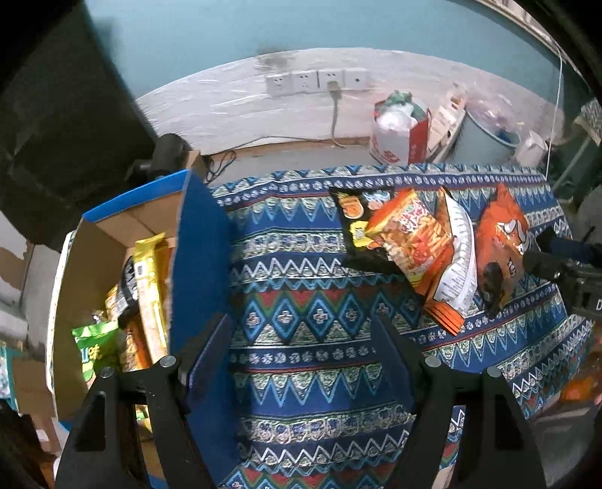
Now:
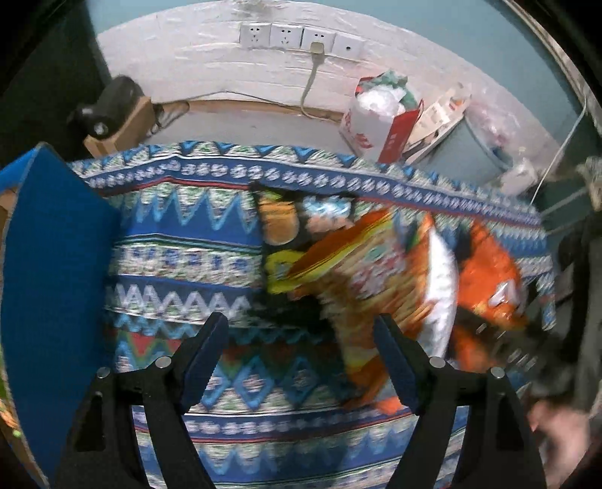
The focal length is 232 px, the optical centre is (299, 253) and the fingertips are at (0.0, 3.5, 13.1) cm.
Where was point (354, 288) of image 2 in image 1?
[402, 228]
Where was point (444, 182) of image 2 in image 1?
[450, 168]
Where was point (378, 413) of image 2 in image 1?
[443, 334]
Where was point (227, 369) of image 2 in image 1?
[332, 307]
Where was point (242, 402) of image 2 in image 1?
[344, 331]
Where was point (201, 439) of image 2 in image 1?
[316, 367]
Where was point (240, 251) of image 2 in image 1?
[329, 232]
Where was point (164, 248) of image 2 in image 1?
[280, 235]
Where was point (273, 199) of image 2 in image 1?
[344, 196]
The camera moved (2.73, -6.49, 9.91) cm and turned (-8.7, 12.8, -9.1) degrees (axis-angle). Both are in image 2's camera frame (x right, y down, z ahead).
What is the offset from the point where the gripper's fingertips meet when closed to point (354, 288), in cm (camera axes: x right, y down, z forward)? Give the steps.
Match in image 1: (402, 228)
Lens distortion: small
With the camera's turn undone = (402, 228) rotated by (8.7, -12.8, 9.1) degrees = (352, 207)
Shift in y = 207 - 288 = -81 px
Pixels from centre = 207 - 253 = -46 px
Depth = (focal length × move down - pixels from centre × move ahead) / shift = (232 × (-6.49) - (-46) × 9.91) / (-81) = (-1505.68 - (-455.86)) / (-81) = -1049.82 / (-81) = 13.0 cm
Right of the camera = (x - centre x) × depth / focal length = (354 - 299) × 13.0 / 232 = 3.1 cm
Down from the camera = (y - centre y) × depth / focal length = (288 - 253) × 13.0 / 232 = 2.0 cm
Offset = (right, down, depth) - fingertips = (3.1, 2.0, 13.0) - (0.0, 3.5, 13.1) = (3.1, -1.5, -0.1) cm
Would closing now pinch that exact spot? maybe
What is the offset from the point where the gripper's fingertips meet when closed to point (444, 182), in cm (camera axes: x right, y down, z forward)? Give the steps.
Match in image 1: (450, 168)
Lens distortion: too large to triangulate
Depth ≈ 21.4 cm
Right of the camera ≈ 16.2 cm
Down from the camera ≈ -8.0 cm
Offset = (right, down, depth) - fingertips = (16.2, -8.0, 21.4) - (0.0, 3.5, 13.1) = (16.2, -11.5, 8.3) cm
Would closing now pinch that exact spot? no
